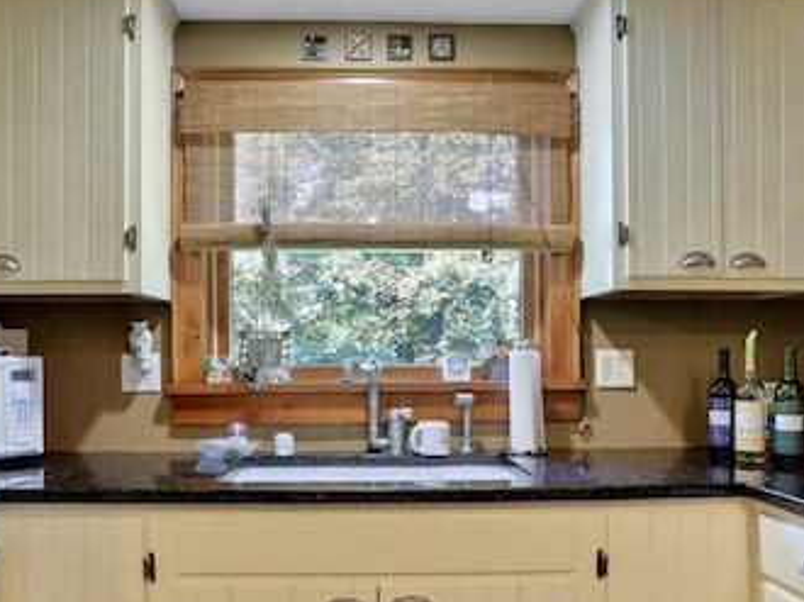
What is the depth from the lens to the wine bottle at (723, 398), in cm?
214.1
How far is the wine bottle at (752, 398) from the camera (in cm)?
197.5
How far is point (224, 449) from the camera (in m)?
2.000
